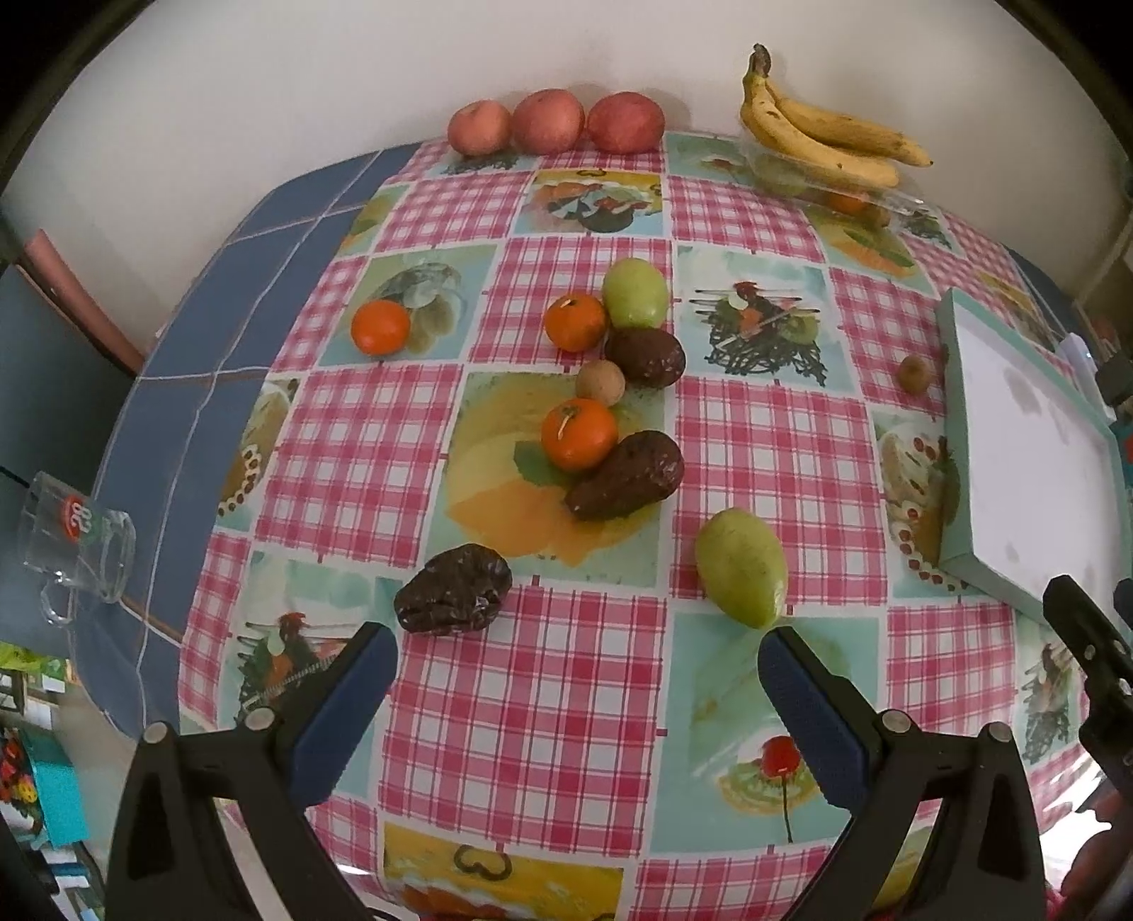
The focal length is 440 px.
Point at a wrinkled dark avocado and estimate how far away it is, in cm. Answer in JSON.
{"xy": [454, 599], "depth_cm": 17.1}
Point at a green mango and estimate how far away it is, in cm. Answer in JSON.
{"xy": [741, 567], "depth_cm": 16.3}
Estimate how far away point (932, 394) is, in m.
0.218
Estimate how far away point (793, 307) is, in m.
0.248
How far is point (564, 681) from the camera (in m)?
0.180
